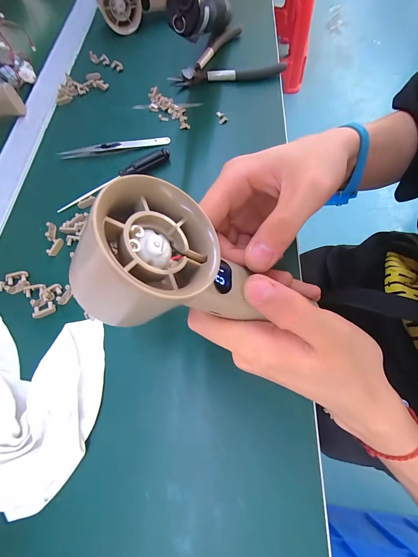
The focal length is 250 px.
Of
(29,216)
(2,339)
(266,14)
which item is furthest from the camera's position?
(266,14)

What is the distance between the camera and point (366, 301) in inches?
10.52

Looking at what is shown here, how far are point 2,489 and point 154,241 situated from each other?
0.617 feet

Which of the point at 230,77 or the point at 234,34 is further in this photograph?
the point at 234,34

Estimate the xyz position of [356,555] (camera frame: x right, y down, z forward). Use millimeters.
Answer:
(296, 556, 493)

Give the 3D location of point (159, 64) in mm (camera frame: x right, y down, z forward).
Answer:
(-69, -301, 344)

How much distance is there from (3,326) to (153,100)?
0.31 metres

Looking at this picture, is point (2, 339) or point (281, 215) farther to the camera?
point (2, 339)

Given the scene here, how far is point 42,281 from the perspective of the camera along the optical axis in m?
0.23

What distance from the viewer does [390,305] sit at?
25.9cm

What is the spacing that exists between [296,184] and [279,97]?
9.90 inches

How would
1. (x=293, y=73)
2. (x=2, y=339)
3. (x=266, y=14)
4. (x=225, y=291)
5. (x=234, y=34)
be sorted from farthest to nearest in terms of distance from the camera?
(x=293, y=73) > (x=266, y=14) > (x=234, y=34) > (x=2, y=339) > (x=225, y=291)

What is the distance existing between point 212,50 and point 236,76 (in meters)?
0.06

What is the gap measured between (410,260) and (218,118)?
0.31 meters

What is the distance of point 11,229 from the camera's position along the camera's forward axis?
25.2cm

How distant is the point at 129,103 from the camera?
32.2 centimetres

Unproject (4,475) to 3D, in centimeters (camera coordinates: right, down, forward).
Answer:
(-13.1, 12.6, 15.7)

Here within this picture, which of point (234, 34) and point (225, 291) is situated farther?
point (234, 34)

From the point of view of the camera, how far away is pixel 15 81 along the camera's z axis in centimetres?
34.0

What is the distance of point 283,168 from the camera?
0.15 metres

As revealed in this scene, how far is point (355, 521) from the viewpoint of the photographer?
1.998ft

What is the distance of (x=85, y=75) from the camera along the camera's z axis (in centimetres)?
33.7

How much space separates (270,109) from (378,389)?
33.6 cm
